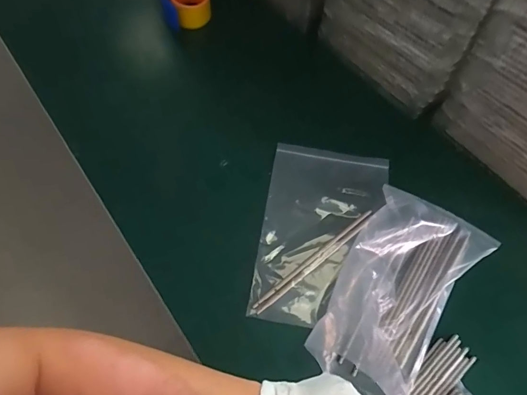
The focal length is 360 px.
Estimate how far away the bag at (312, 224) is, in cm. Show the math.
Opposite edges: (333, 152), (301, 327)
Actual size ≈ 28.9 cm
Size in the image = √((333 - 301)² + (327 - 152)²) = 178 px
Depth = focal length · actual size / size in the image = 360 · 28.9 / 178 = 58.4 cm
